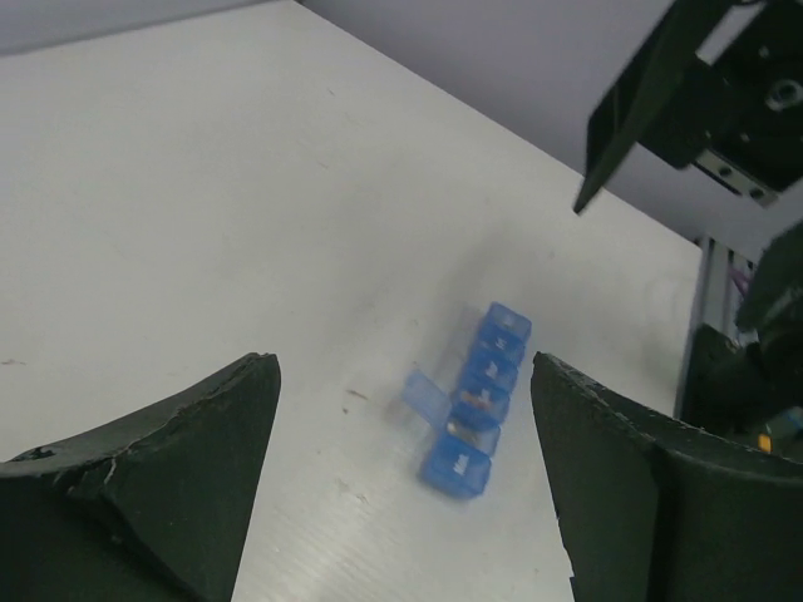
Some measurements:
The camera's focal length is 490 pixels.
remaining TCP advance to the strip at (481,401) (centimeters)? Roughly 9.4 centimeters ahead of the tips.
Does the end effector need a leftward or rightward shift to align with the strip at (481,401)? right
